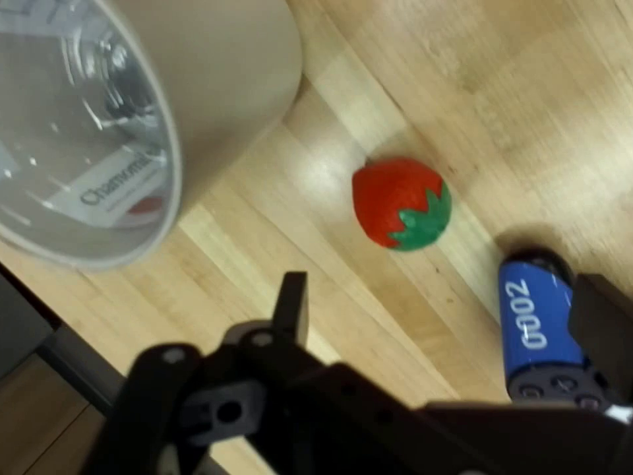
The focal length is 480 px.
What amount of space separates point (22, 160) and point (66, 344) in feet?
8.315

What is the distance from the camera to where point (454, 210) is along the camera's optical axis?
24.2cm

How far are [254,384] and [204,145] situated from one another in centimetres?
7.2

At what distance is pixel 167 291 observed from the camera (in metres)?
0.348

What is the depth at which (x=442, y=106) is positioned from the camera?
8.60 inches

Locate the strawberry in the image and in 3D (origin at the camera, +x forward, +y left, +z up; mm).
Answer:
(398, 201), at (208, -36, 16)

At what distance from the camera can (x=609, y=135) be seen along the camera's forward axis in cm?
19.9

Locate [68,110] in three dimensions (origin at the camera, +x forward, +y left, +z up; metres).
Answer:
(0.201, 0.098, 0.051)

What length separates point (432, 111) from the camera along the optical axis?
0.726 feet

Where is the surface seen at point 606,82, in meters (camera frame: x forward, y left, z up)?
(0.190, -0.119, 0.063)

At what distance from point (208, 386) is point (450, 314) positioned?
0.195 metres

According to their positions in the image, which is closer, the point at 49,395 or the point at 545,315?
the point at 545,315

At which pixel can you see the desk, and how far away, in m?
(622, 145), 0.199 m

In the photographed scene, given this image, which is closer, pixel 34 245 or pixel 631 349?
pixel 631 349

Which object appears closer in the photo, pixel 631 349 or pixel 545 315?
pixel 631 349

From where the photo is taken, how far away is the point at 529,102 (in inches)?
8.04

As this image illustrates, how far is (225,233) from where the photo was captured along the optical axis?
0.302m

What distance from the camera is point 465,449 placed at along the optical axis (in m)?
0.072

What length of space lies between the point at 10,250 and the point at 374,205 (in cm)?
31.5
